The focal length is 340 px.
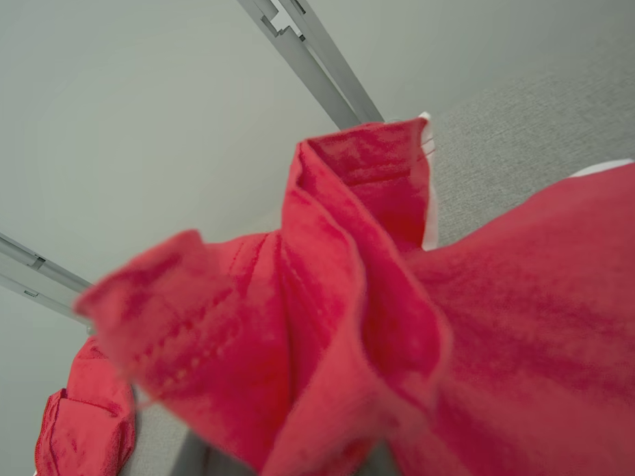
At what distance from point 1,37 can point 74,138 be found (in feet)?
0.697

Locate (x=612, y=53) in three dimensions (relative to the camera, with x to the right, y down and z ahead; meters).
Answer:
(0.198, -0.125, 0.241)

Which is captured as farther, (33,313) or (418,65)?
(33,313)

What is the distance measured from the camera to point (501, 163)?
0.772ft

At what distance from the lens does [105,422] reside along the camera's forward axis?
300 millimetres

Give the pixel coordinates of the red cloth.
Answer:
(356,318)

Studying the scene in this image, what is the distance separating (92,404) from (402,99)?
62.7 cm

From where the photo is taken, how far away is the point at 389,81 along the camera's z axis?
1.874 ft

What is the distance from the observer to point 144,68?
0.559m

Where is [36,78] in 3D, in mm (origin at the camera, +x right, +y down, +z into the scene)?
(-533, -305, 565)

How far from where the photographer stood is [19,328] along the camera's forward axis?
2.842 ft

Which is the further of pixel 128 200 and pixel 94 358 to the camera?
pixel 128 200

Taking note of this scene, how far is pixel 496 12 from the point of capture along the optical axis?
19.49 inches

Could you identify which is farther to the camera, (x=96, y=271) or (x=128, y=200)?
(x=96, y=271)

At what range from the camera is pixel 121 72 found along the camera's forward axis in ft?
1.845

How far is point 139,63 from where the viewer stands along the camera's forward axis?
0.552 meters

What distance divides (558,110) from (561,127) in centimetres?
2.0

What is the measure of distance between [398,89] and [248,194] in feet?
1.245
